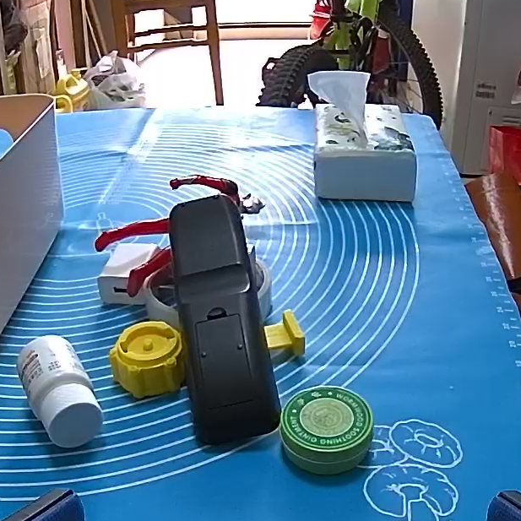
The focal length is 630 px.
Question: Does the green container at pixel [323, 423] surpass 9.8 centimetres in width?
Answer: no

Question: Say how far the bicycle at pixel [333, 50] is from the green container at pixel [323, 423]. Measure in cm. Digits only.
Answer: 92.3

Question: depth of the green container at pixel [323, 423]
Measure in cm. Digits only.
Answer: 33.1

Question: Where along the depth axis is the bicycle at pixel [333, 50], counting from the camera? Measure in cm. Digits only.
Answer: 104.7

